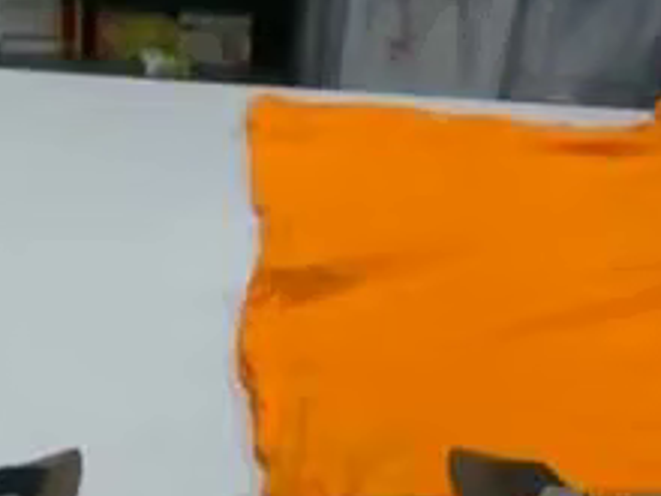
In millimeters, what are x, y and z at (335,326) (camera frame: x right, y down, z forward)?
(0, 36, 465)

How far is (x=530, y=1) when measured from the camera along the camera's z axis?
6.833 ft

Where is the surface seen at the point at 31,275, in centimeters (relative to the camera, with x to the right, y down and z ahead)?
(-14.8, 1.3, 47.7)

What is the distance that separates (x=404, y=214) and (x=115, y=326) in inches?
8.11

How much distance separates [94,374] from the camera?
1.342ft

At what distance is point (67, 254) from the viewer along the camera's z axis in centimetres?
50.1

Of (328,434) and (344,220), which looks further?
(344,220)

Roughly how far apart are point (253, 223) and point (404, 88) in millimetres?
1286

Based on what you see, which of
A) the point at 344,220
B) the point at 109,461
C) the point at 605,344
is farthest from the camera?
the point at 344,220

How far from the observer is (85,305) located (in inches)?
18.01

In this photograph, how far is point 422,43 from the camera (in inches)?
69.40

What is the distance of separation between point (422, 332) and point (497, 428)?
0.243ft

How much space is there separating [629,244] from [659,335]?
0.331 feet

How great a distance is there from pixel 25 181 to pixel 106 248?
0.097m

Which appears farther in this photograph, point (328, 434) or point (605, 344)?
point (605, 344)

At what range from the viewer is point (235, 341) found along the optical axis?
0.447 m

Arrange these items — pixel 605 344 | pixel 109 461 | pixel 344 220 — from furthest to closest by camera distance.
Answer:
pixel 344 220, pixel 605 344, pixel 109 461

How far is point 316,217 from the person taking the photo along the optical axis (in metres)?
0.569

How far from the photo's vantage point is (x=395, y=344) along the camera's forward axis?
0.458m

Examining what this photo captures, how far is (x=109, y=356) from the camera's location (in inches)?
16.61

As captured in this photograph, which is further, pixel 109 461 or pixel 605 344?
pixel 605 344

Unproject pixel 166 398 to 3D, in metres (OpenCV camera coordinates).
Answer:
(-0.068, 0.061, 0.400)

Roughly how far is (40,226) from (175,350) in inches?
5.50
